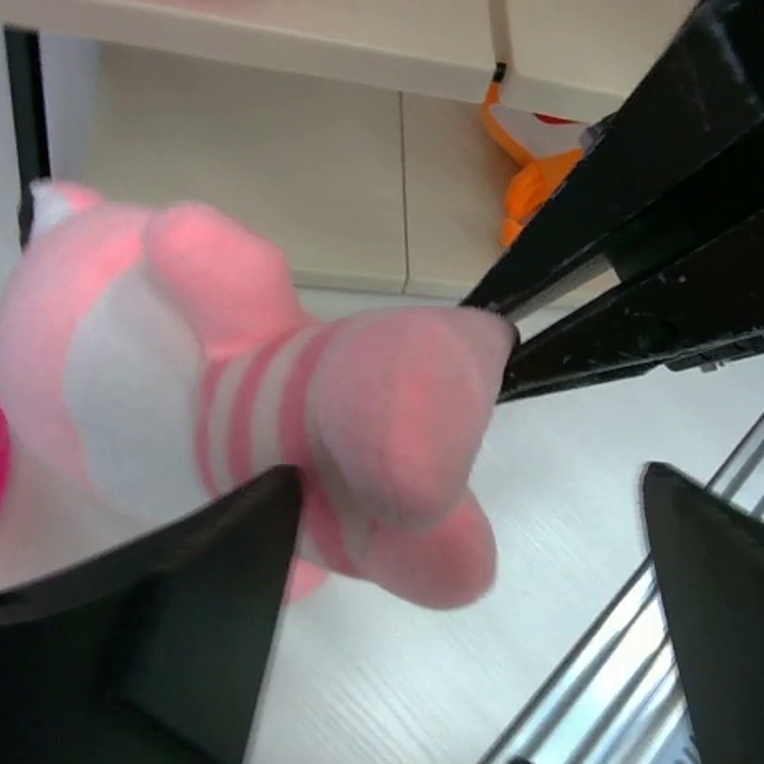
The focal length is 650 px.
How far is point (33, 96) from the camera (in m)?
0.40
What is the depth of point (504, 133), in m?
0.53
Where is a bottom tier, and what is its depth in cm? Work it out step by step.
Position in the image: (377, 183)
Endpoints: (88, 146), (500, 212)
Apparent size = sqrt((500 - 88)**2 + (212 - 146)**2) = 417 px
Actual size ~ 31.0 cm
Depth = focal length * actual size / apparent size = 650 * 31.0 / 417 = 48.3 cm
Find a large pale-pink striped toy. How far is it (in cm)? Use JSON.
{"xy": [166, 372], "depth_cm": 16.1}
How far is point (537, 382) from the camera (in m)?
0.15
